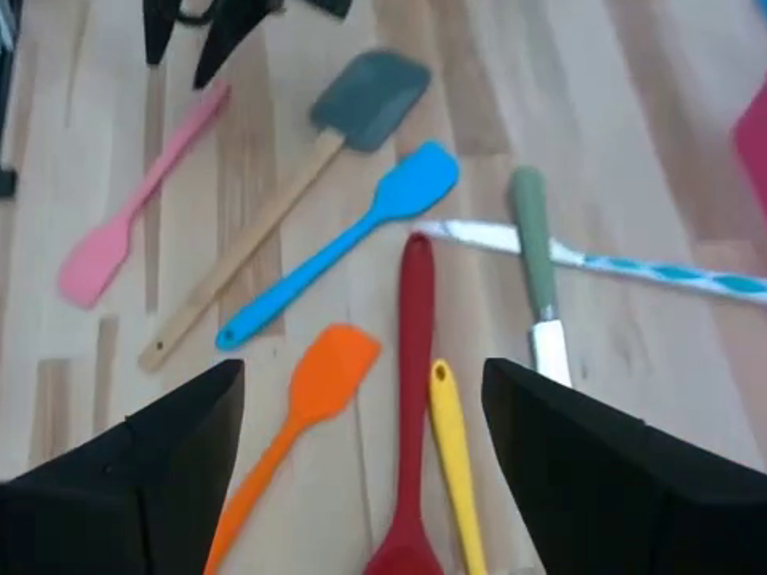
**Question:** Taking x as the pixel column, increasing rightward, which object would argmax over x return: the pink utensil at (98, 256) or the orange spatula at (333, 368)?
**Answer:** the orange spatula

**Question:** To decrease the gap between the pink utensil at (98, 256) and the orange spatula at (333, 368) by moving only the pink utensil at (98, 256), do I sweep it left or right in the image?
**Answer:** right

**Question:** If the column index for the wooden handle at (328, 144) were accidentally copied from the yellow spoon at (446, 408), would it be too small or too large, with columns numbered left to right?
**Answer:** too large

